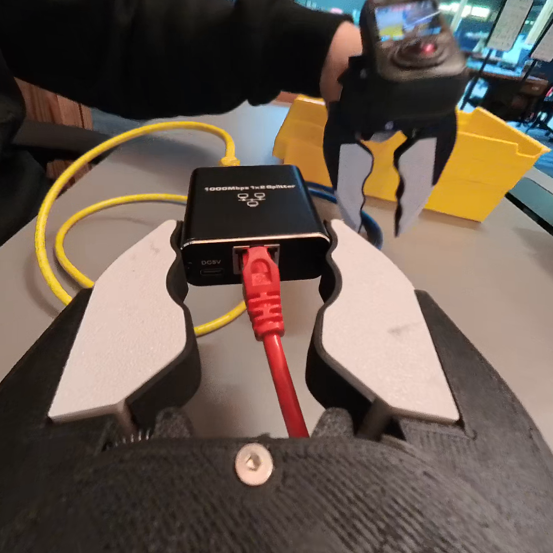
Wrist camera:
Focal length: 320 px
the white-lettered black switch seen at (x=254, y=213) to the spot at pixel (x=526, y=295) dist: 32.0 centimeters
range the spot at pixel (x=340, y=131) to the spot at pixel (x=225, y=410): 21.5 centimeters
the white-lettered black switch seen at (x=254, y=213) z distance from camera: 11.5 centimeters
